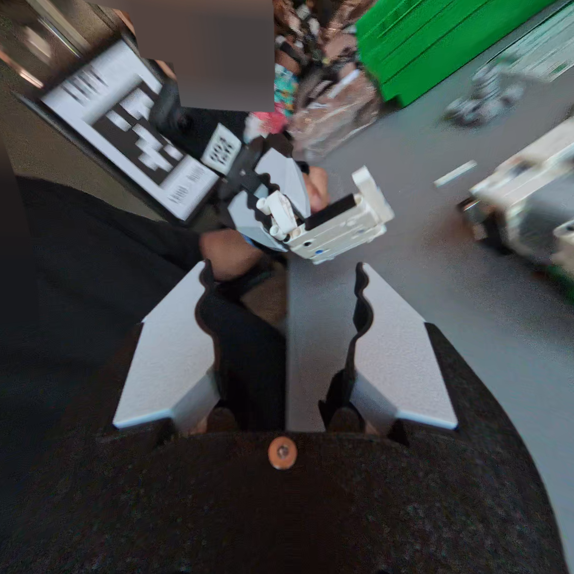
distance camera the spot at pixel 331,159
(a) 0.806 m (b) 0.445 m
b

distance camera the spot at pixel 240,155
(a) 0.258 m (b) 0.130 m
a

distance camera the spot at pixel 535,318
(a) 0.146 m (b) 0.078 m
a

